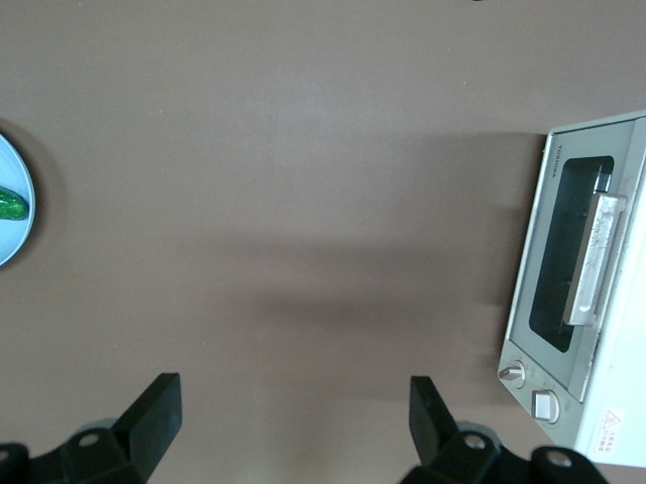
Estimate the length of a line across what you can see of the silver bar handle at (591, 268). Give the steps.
Real span ≈ 13.4 cm
Endpoints: (577, 324), (610, 194)
Apparent span = √((610 - 577)² + (324 - 194)²) = 134 px
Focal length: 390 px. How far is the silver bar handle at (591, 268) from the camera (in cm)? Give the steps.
Depth = focal length · real span / apparent span = 390 · 13.4 / 134 = 39.0 cm
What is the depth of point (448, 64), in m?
0.528
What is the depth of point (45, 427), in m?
0.598
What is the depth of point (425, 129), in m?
0.541
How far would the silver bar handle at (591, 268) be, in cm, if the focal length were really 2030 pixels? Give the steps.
Depth = focal length · real span / apparent span = 2030 · 13.4 / 134 = 203.0 cm
